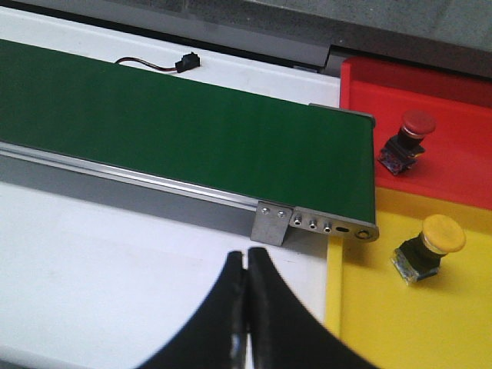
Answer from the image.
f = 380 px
Prompt: Determine where the yellow button lies with respect to the gripper's fingertips, reporting x, y, z in centimeters with camera axes x right, y down, z forward.
Response: (17.4, 2.0, 22.1)

